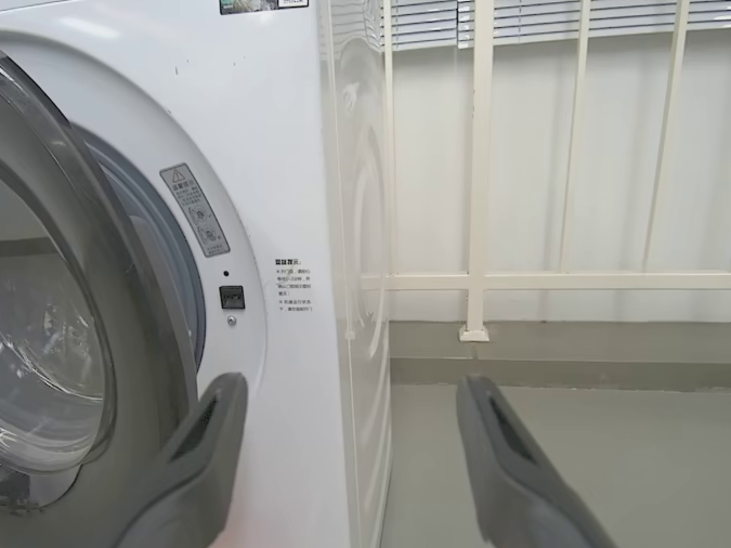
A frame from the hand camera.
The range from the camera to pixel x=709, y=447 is 1.00m.
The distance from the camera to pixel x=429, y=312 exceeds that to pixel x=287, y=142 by 1.03m.
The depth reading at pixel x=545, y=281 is 1.32m.
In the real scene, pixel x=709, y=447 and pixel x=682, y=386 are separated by 0.28m, point to point.
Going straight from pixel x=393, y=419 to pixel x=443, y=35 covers 0.87m.
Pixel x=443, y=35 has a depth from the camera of 1.24m.
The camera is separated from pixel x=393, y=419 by 1.10m.
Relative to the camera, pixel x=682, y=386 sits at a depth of 1.26m.
